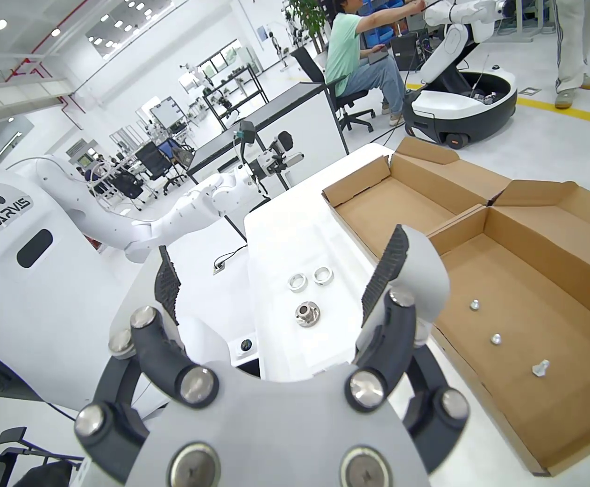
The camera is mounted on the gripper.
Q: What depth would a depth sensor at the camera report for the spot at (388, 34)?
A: 3812 millimetres.
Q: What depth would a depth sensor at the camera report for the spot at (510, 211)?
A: 382 millimetres.
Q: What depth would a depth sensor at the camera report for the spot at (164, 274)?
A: 98 millimetres.
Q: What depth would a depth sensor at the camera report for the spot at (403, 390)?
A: 336 millimetres.
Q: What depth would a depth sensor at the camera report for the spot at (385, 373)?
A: 65 millimetres.
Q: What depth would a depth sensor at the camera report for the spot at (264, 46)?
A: 4762 millimetres.
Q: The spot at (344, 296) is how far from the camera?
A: 490 millimetres.
